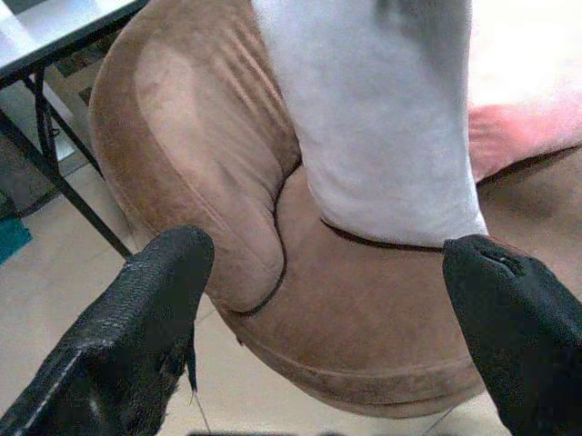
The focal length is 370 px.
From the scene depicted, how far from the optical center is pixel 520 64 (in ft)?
1.500

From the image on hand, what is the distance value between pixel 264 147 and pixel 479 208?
1.194ft

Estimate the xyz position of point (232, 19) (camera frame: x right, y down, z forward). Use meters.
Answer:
(-0.110, -0.331, 0.614)

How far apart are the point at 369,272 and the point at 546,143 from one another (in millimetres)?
286

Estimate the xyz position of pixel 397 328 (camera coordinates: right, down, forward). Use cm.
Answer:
(13.1, 14.6, 48.4)

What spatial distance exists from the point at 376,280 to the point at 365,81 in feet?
0.898

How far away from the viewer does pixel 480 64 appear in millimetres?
458

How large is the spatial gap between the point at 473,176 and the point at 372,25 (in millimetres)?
262

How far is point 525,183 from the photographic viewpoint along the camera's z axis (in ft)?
1.768

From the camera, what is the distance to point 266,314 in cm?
55.3

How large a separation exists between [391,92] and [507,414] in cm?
34.1

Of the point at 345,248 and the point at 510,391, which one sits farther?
the point at 345,248

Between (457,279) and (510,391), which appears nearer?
(510,391)

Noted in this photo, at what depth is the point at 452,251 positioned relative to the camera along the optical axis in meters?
0.098

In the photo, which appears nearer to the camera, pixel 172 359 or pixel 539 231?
pixel 172 359

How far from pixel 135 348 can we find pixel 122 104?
1.563 feet

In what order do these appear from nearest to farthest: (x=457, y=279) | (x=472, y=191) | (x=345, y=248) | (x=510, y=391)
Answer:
(x=510, y=391)
(x=457, y=279)
(x=472, y=191)
(x=345, y=248)

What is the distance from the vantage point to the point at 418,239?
502 millimetres

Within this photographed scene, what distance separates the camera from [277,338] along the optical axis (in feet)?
1.766

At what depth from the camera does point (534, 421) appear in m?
0.068

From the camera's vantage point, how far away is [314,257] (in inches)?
22.56

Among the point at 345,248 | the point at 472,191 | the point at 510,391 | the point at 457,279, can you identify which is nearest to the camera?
the point at 510,391

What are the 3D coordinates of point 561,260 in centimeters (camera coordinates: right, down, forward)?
(34.6, 5.7, 48.5)
